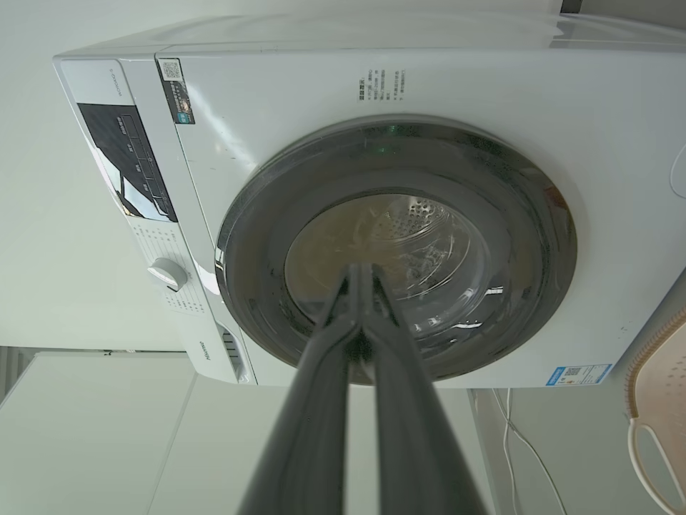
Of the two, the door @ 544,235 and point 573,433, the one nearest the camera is the door @ 544,235.
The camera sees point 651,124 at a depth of 37 cm.
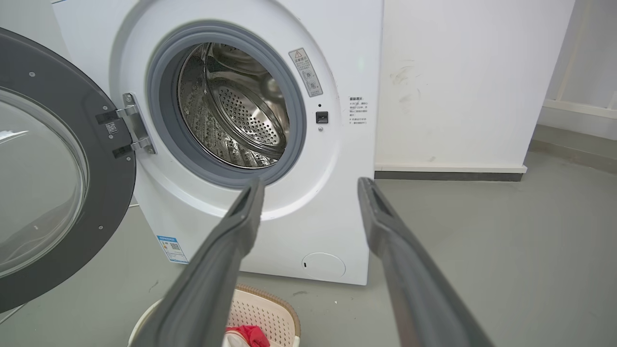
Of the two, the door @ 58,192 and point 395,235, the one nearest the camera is point 395,235.
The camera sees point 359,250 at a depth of 57 cm.
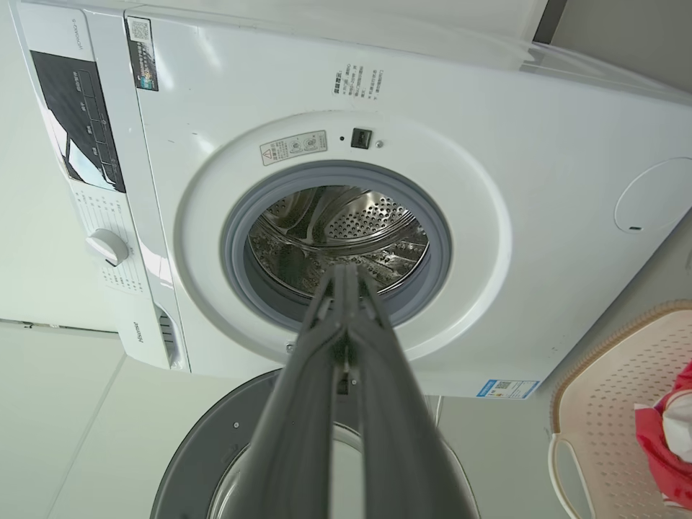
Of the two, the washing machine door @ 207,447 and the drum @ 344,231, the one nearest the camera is the washing machine door.
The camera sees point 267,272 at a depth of 65 cm.
